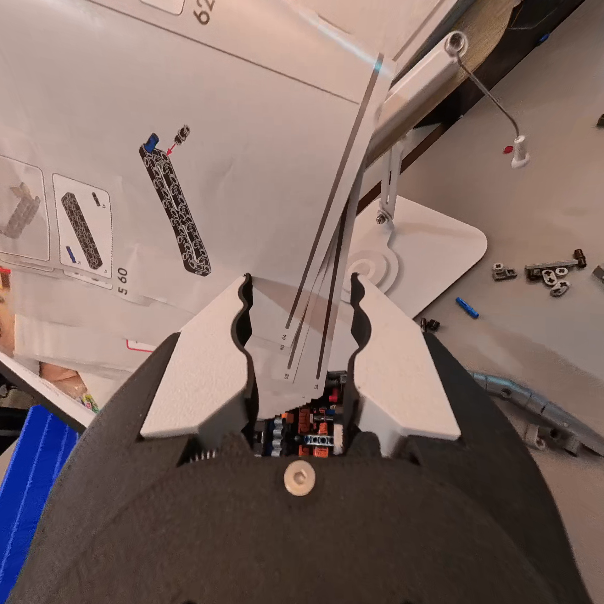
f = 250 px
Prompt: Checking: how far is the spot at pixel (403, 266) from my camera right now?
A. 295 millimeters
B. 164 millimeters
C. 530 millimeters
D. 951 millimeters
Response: A

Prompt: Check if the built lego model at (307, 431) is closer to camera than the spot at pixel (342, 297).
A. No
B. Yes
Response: B

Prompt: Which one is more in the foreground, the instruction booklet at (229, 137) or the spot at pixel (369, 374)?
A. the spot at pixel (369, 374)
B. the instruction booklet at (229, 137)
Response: A

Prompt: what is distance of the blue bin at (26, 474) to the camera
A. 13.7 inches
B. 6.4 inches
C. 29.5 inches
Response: A

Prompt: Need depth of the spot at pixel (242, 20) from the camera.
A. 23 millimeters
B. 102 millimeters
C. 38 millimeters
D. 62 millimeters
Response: B

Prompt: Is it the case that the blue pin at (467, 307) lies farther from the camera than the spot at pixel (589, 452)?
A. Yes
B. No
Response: A

